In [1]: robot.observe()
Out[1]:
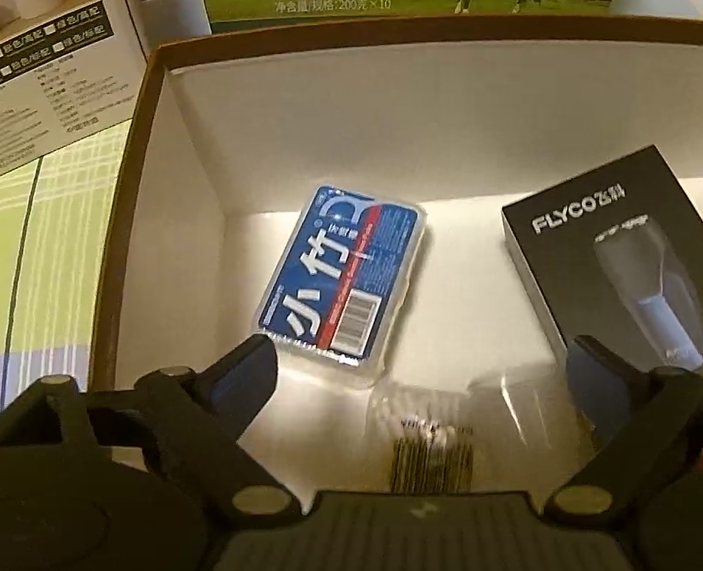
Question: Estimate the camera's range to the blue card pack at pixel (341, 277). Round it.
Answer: 0.21 meters

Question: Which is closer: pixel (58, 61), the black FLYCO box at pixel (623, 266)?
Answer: the black FLYCO box at pixel (623, 266)

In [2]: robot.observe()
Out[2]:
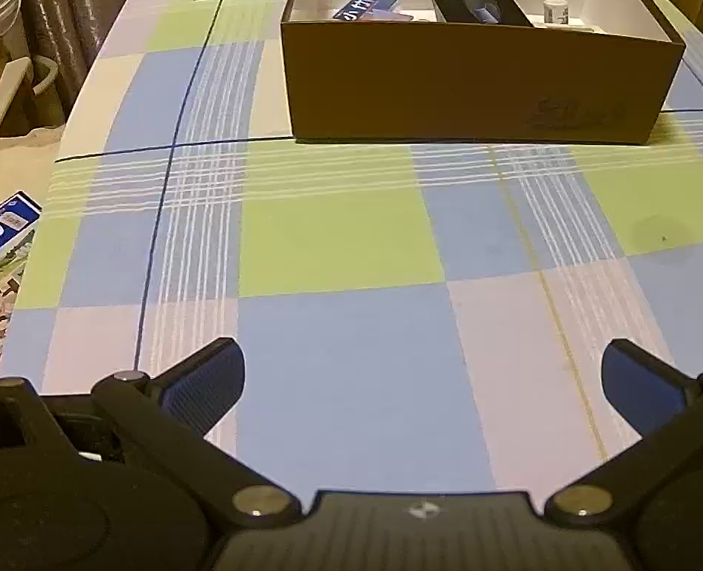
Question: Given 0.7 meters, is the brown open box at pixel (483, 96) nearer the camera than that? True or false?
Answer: true

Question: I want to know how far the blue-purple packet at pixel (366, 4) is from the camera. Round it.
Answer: 0.51 meters

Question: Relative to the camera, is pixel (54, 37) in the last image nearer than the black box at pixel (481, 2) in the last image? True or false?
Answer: false

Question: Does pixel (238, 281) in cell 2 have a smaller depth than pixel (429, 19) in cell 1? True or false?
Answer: false

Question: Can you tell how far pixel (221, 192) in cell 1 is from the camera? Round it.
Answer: 0.23 meters

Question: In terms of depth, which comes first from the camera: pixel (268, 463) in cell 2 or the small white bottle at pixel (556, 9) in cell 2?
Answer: pixel (268, 463) in cell 2

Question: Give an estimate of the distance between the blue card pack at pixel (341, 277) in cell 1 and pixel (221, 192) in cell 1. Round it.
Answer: 0.07 meters

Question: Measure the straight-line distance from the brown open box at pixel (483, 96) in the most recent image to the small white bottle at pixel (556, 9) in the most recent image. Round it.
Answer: 0.19 meters

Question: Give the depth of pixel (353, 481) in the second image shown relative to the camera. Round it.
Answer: 0.28 meters

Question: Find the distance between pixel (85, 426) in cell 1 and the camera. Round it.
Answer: 0.08 meters

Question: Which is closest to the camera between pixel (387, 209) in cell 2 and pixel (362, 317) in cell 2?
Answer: pixel (362, 317) in cell 2

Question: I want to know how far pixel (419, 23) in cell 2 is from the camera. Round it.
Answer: 0.35 meters

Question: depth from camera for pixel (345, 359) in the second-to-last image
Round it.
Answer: 0.20 meters

